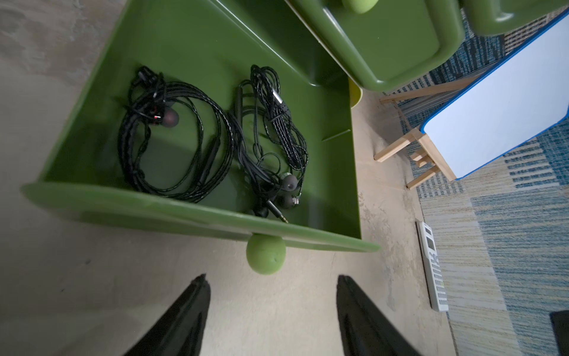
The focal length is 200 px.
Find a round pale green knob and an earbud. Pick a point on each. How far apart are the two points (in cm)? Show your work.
Round pale green knob: pixel (265, 247), depth ≈ 10.8 cm
Earbud: pixel (289, 181), depth ≈ 14.9 cm
Gap across the image ≈ 3.6 cm
Depth gap = 14.9 - 10.8 = 4.1 cm
Straight-line distance = sqrt(gap across the image^2 + depth gap^2) = sqrt(3.6^2 + 4.1^2) = 5.5 cm
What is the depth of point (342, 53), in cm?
14.9
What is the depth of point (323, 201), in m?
0.204
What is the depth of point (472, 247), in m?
0.505
